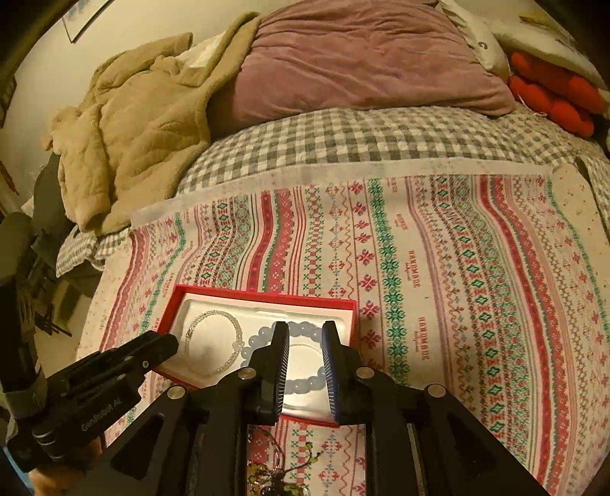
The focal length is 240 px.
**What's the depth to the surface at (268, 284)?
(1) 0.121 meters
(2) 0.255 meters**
2

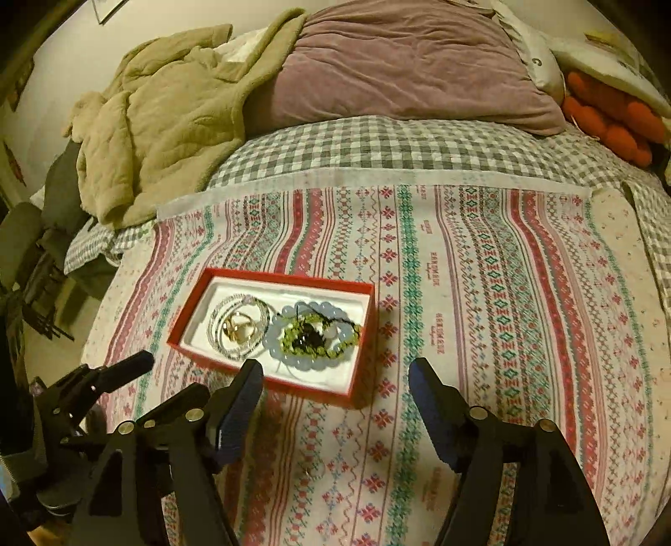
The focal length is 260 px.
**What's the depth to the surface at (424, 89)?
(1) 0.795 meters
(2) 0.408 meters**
2

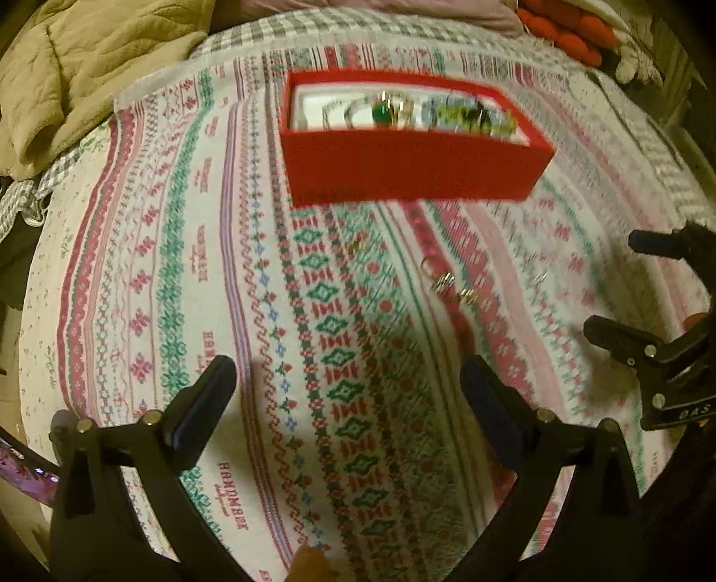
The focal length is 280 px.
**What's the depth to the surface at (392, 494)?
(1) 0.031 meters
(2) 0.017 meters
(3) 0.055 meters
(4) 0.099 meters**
4

